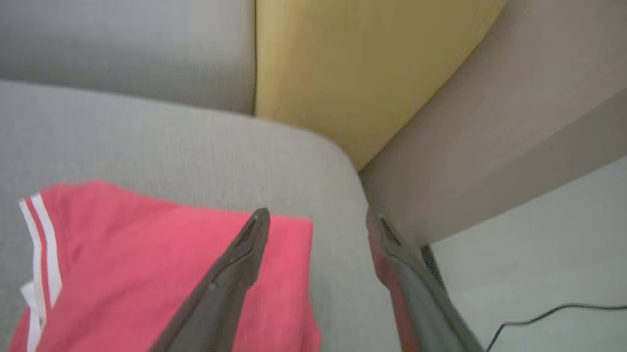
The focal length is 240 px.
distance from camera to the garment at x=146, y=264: 0.15 m
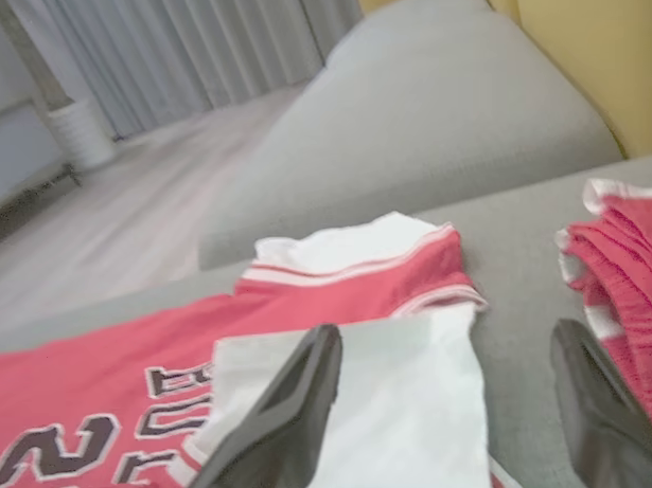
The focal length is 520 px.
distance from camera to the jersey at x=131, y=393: 0.34 m
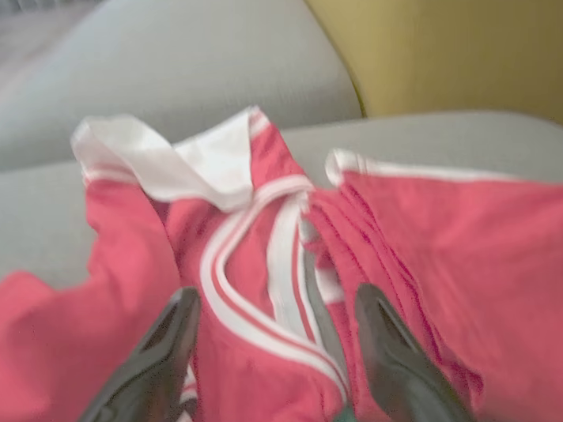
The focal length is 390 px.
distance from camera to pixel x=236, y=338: 0.18 m
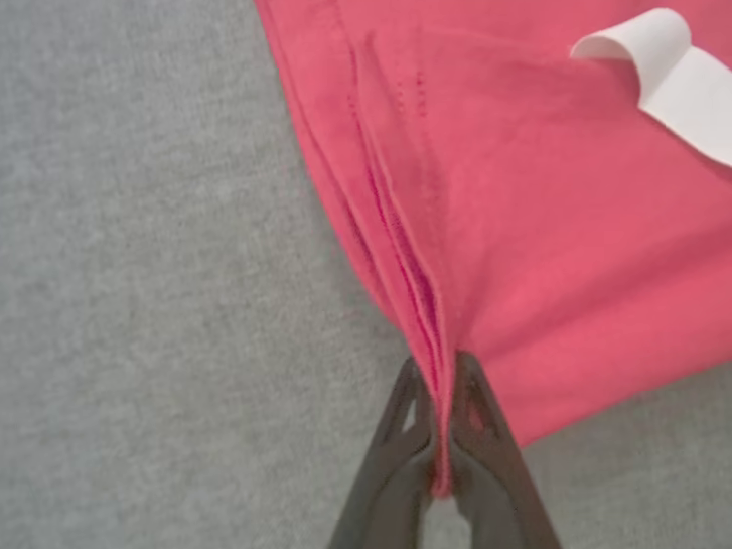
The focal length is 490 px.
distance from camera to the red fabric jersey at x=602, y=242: 0.12 m
